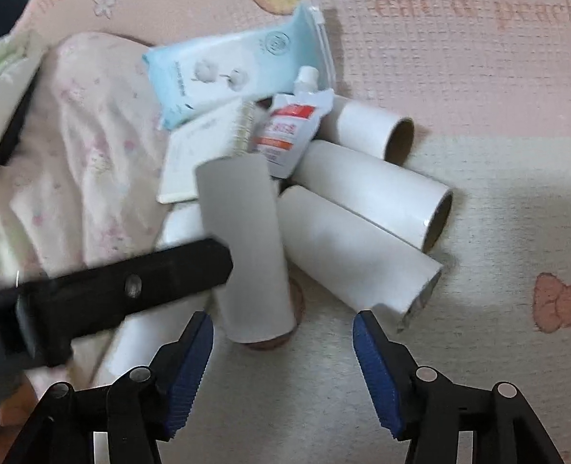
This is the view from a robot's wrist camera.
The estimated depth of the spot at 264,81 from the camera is 0.24 m.
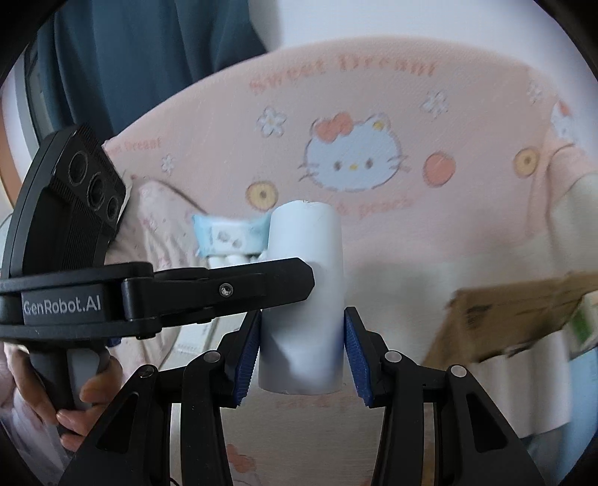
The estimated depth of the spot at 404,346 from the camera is 0.33 m.
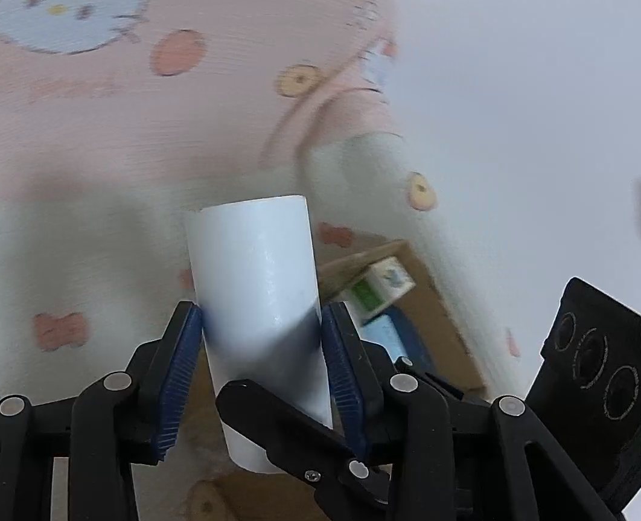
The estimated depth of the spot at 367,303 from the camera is 0.42 m.
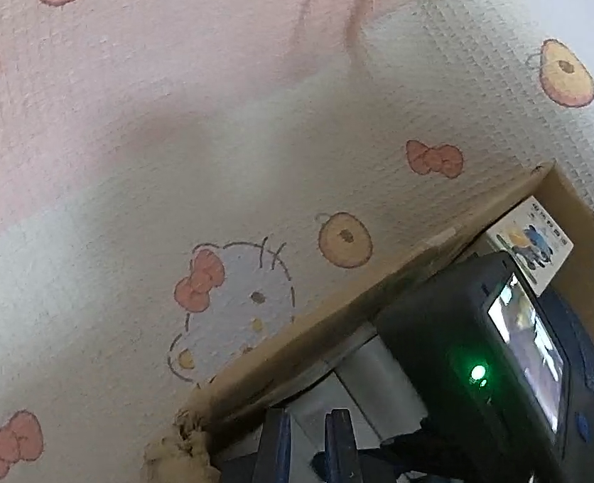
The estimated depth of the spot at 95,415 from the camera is 0.25 m.
